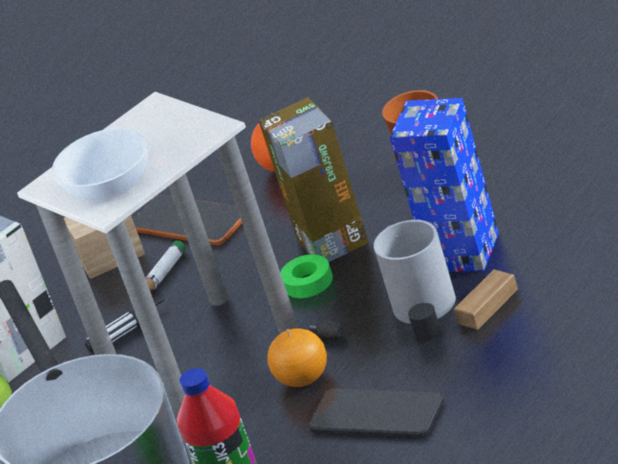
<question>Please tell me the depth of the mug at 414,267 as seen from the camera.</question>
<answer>9.6ft.</answer>
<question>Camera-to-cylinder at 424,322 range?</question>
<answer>9.6ft.</answer>
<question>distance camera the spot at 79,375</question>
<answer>9.5ft.</answer>
